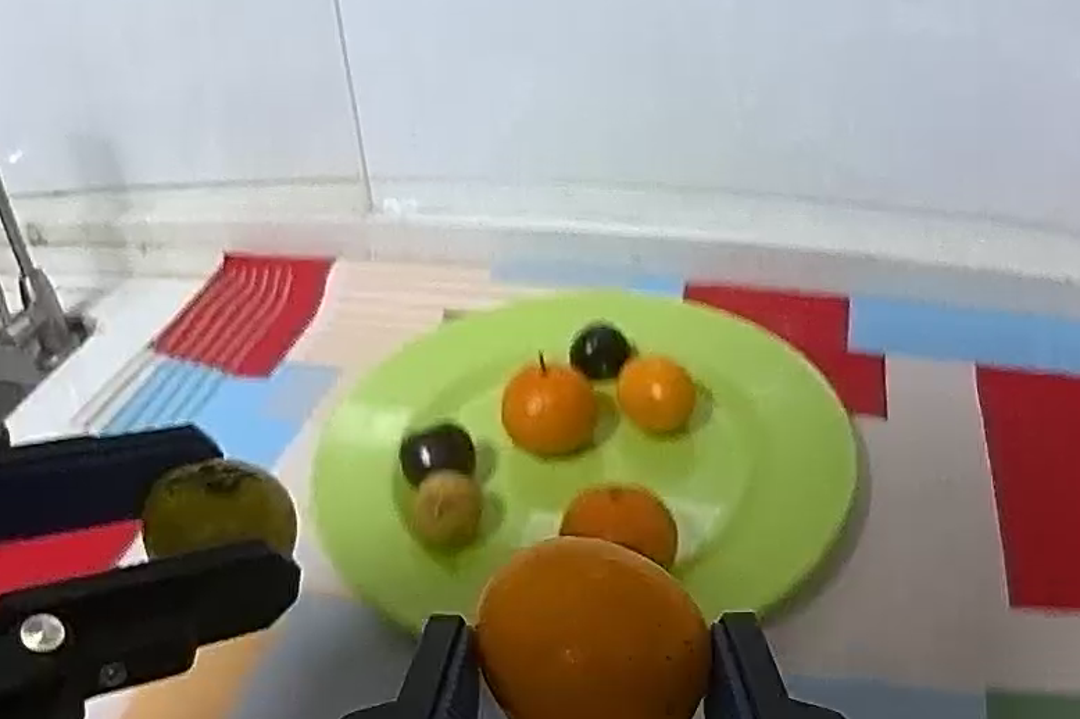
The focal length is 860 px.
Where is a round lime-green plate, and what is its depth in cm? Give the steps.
Position in the image: (758, 483)
Edge pixels: (313, 466), (856, 448)
Size in the image = sqrt((856 - 313)^2 + (466 - 448)^2) = 543 px
Actual size ≈ 22.0 cm
Depth = focal length * actual size / size in the image = 860 * 22.0 / 543 = 34.8 cm
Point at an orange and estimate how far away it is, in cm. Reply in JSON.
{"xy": [589, 640], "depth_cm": 10.7}
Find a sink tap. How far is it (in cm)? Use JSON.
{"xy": [40, 321], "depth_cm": 47.2}
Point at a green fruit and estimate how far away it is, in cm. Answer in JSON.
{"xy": [211, 503], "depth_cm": 14.1}
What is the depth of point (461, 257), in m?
0.47
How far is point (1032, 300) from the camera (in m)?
0.40
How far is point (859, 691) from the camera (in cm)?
26.2
